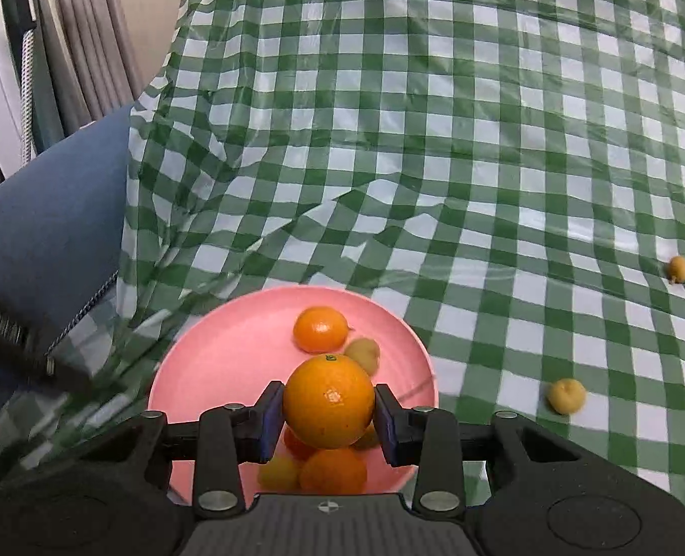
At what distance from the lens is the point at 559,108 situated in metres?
0.394

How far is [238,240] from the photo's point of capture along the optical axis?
1.325 ft

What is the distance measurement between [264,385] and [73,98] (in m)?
0.768

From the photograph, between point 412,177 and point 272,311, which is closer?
point 272,311

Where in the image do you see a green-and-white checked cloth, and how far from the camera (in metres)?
(434, 142), 0.453 metres

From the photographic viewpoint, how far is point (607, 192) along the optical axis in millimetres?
369

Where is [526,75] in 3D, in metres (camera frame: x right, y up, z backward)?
(0.243, 0.270, -0.400)

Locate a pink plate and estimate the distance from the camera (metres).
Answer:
(212, 358), 0.279 metres

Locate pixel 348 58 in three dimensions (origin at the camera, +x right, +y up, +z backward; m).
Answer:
(0.010, 0.306, -0.458)

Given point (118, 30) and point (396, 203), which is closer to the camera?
point (396, 203)

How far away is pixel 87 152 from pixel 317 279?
0.287 meters

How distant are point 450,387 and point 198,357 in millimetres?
194

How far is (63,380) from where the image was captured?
0.129m

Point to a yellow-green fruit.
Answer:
(365, 353)

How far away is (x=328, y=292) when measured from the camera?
0.309 m

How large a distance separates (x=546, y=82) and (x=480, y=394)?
16.12 inches

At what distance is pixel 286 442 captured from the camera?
21.5 cm

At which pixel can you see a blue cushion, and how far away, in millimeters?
(56, 217), 268 millimeters

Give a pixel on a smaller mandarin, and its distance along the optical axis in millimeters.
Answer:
(319,329), 275 millimeters

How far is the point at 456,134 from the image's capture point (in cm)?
44.3

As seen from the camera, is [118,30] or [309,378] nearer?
[309,378]

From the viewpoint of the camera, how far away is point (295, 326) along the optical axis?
286 mm
